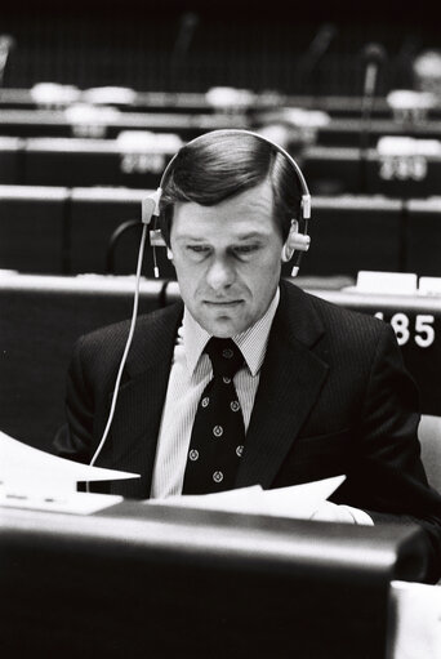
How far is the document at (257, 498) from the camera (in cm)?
168.5
